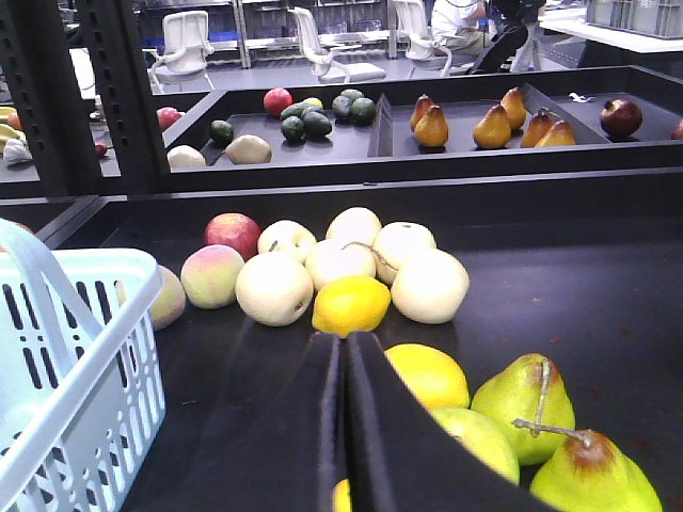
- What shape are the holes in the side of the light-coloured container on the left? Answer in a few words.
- Narrow, elongated slots
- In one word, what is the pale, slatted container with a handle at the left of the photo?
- Basket
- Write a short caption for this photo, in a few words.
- Robot gripper above assorted fruit
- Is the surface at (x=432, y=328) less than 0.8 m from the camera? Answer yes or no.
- Yes
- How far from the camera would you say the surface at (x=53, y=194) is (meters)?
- 0.849 m
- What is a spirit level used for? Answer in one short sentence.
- It shows whether a surface is perfectly horizontal or vertical.
